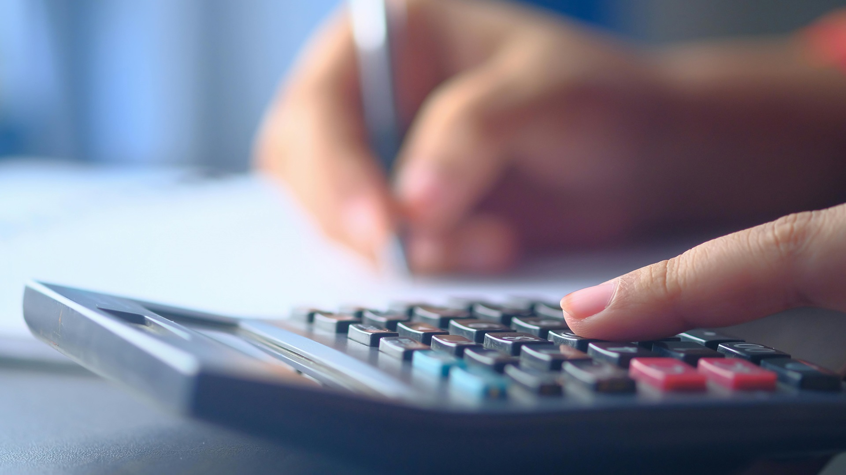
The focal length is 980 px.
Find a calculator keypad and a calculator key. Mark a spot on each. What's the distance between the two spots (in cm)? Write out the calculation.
Calculator keypad: pixel (558, 354), depth ≈ 20.2 cm
Calculator key: pixel (666, 374), depth ≈ 18.8 cm
Difference in the image plane ≈ 1.9 cm
Depth difference = 20.2 − 18.8 = 1.4 cm
Distance = √(difference in the image plane² + depth difference²) = √(1.9² + 1.4²) = 2.4 cm
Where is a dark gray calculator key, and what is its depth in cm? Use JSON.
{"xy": [803, 374], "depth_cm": 19.2}
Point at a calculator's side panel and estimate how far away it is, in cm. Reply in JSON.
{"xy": [105, 346], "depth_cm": 18.4}
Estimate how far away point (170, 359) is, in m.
0.165
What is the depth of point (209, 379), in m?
0.161
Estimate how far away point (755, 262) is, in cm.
21.7
